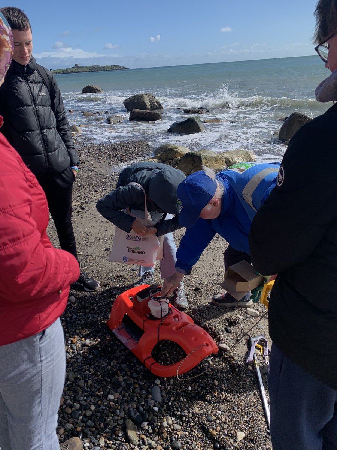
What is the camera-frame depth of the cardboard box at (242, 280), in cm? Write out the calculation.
Edge pixels: (227, 292), (253, 267)
Real span across the line of sight ~ 23.0 cm
Span in pixels = sqrt((253 - 227)**2 + (292 - 267)**2) = 36 px
Focal length ~ 330 px
Depth = focal length * real span / span in pixels = 330 * 23.0 / 36 = 210.8 cm
